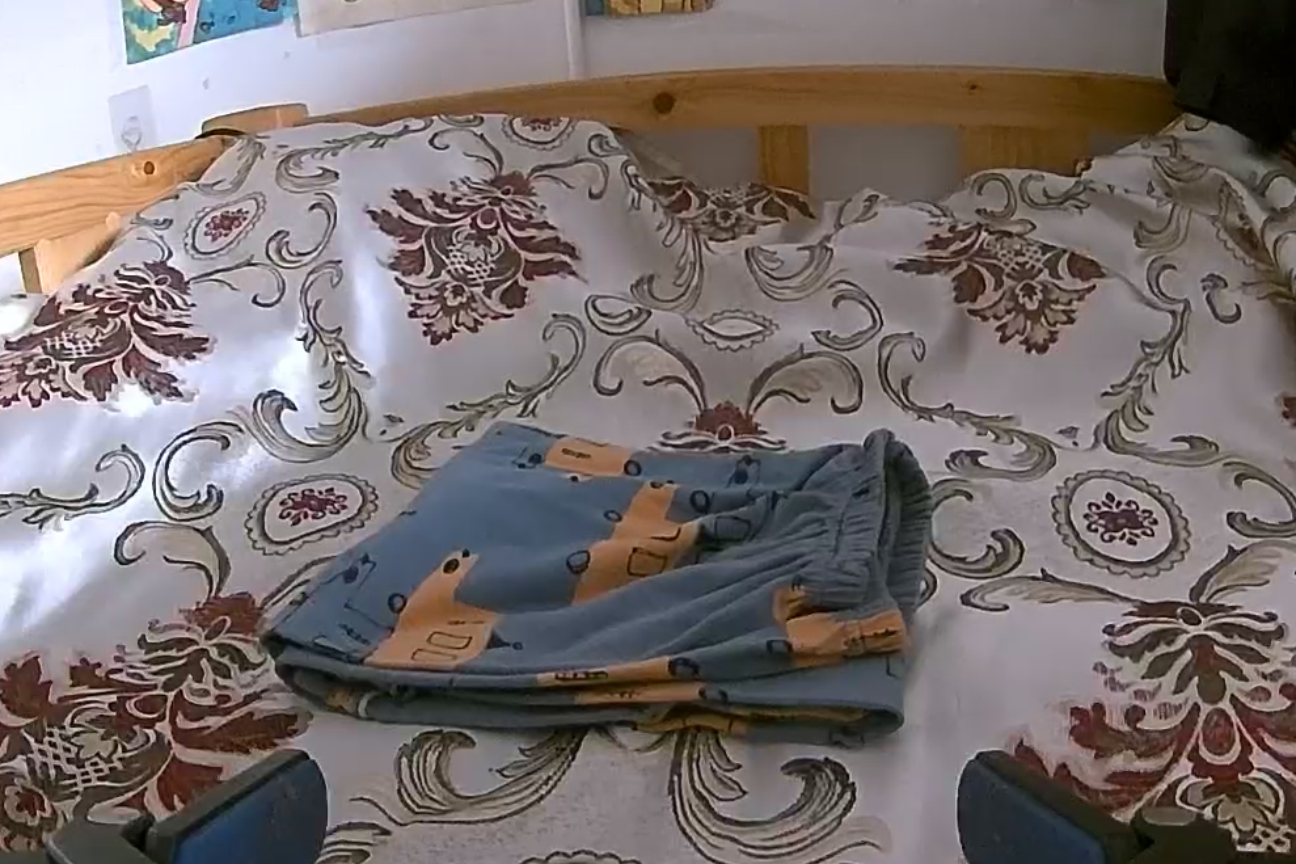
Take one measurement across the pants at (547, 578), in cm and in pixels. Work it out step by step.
True span ≈ 23.6 cm
Opposite edges: (315, 573), (924, 587)
Span in pixels = √((924 − 315)² + (587 − 573)²) = 609 px
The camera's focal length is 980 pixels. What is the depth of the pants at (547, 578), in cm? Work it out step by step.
Depth = focal length × true span ÷ span in pixels = 980 × 23.6 ÷ 609 = 38.0 cm
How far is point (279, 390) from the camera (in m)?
0.556
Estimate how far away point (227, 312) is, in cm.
58.5
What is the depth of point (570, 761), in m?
0.311
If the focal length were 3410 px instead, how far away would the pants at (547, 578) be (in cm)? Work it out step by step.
Depth = focal length × true span ÷ span in pixels = 3410 × 23.6 ÷ 609 = 132.1 cm
